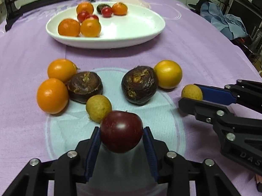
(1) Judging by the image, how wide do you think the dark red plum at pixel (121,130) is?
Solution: Approximately 3.5 centimeters.
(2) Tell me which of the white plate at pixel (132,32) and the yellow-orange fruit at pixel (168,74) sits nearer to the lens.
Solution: The closer one is the yellow-orange fruit.
